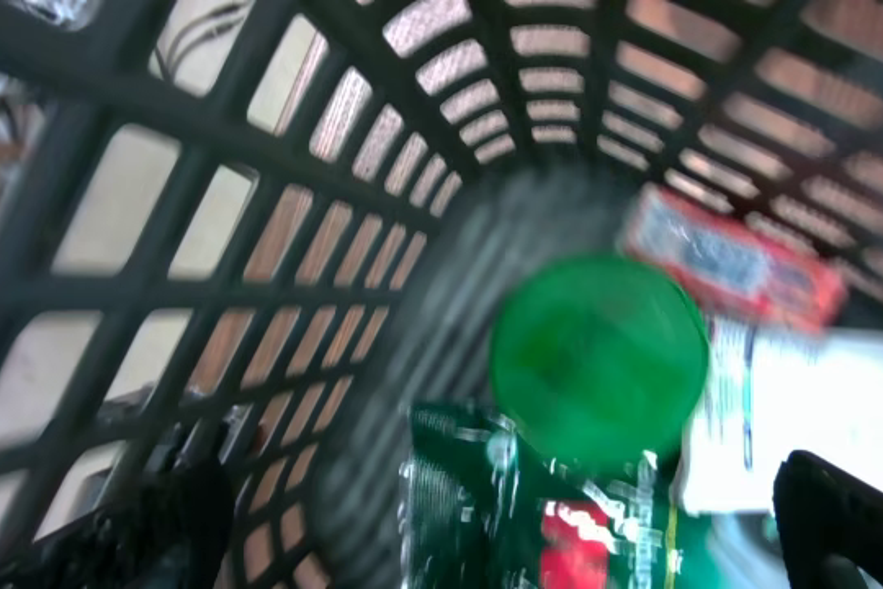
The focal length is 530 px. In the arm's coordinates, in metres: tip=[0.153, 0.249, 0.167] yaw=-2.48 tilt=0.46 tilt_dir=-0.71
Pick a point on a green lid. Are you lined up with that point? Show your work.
Green lid: at (597, 337)
Going straight down, the gripper lands at: (524, 407)
Offset right in the picture ≈ 0.022 m
Offset up in the picture ≈ 0.021 m
Picture right, in the arm's axes = (cos(yaw), sin(yaw)) = (cos(-2.48), sin(-2.48)) = (-0.789, -0.614)
Picture up, in the arm's axes = (-sin(yaw), cos(yaw)) = (0.614, -0.789)
Move = offset right × picture right + offset up × picture up = 0.022 × (-0.789, -0.614) + 0.021 × (0.614, -0.789) = (-0.004, -0.030) m
Target = tip + move = (0.153, 0.249) + (-0.004, -0.030) = (0.149, 0.219) m
Length of the move = √((-0.004)² + (-0.030)²) = 0.030 m
Lined up (within 0.02 m)? 0.030 ≥ 0.02, so no
